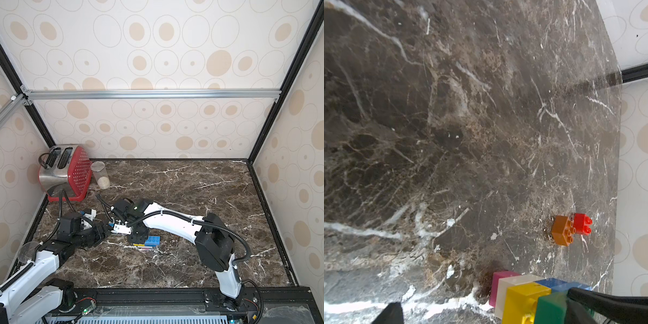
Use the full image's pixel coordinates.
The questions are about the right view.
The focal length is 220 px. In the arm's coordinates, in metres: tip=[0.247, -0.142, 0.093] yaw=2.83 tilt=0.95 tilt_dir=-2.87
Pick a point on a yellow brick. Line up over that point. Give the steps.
Yellow brick: at (522, 306)
Where the gripper would land: (386, 268)
Gap right in the picture ≈ 0.082 m
Gap up in the picture ≈ -0.037 m
Picture right, in the arm's axes = (cos(yaw), sin(yaw)) = (cos(2.83), sin(2.83)) = (-0.952, 0.307)
Picture up, in the arm's axes = (-sin(yaw), cos(yaw)) = (-0.307, -0.952)
Move = gap right · picture right + gap up · picture up = 0.082 · (-0.952, 0.307) + (-0.037) · (-0.307, -0.952) = (-0.067, 0.060) m
Goal = tip + move = (0.247, -0.142) + (-0.067, 0.060) = (0.180, -0.082) m
Length of the move = √((-0.067)² + 0.060²) = 0.090 m
Lined up to begin with (within 0.02 m)? 0.090 ≥ 0.02, so no
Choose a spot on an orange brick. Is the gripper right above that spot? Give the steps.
Orange brick: at (562, 230)
Where the gripper would land: (386, 268)
Gap right in the picture ≈ 0.257 m
Gap up in the picture ≈ -0.010 m, ignoring height (the point only appears above the landing spot because of the viewpoint)
Picture right, in the arm's axes = (cos(yaw), sin(yaw)) = (cos(2.83), sin(2.83)) = (-0.952, 0.307)
Picture up, in the arm's axes = (-sin(yaw), cos(yaw)) = (-0.307, -0.952)
Move = gap right · picture right + gap up · picture up = 0.257 · (-0.952, 0.307) + (-0.010) · (-0.307, -0.952) = (-0.242, 0.088) m
Goal = tip + move = (0.247, -0.142) + (-0.242, 0.088) = (0.005, -0.054) m
Length of the move = √((-0.242)² + 0.088²) = 0.258 m
Lined up (within 0.02 m)? 0.258 ≥ 0.02, so no
